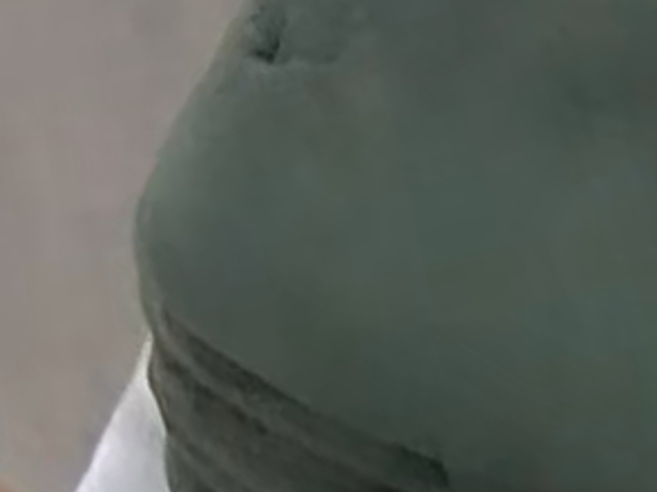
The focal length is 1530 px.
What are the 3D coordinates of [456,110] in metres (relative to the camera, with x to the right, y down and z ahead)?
(0.086, -0.090, 1.028)

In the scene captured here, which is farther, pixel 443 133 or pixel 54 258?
pixel 54 258

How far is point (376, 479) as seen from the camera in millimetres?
1047

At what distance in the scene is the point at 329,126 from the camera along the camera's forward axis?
1.024m

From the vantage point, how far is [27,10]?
171.2cm

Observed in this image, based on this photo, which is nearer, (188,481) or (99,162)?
(188,481)

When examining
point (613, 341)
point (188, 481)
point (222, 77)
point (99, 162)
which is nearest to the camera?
point (613, 341)

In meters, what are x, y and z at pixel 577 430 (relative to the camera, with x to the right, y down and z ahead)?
(0.153, 0.113, 0.952)

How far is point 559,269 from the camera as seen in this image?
971 millimetres

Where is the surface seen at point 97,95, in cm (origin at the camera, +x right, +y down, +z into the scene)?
(-25.1, -16.4, 165.3)

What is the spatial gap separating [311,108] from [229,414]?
0.224 meters

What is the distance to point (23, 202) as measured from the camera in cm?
164.2

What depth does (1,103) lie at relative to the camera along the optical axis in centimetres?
166.1

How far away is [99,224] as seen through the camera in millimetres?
1658

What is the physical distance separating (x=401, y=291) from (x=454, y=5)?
22.2 cm

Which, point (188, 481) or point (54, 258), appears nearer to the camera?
point (188, 481)

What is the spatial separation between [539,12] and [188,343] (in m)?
0.335

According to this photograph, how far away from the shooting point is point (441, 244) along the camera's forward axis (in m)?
0.980

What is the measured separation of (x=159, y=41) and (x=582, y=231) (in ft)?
2.646

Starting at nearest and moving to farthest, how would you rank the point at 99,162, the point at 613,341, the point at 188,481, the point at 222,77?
the point at 613,341 < the point at 222,77 < the point at 188,481 < the point at 99,162

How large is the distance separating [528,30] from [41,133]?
744 mm

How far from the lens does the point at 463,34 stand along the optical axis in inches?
41.54

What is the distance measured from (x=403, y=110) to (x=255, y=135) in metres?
0.100
